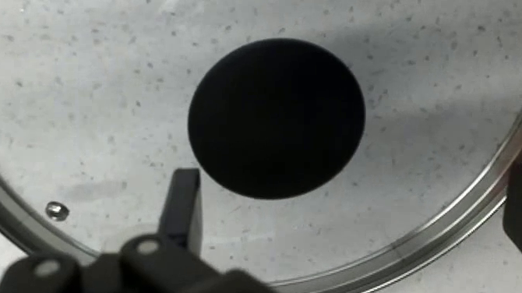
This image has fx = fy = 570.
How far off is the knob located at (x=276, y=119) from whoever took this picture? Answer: about 18.2 centimetres
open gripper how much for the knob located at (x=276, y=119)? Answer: about 5.7 centimetres
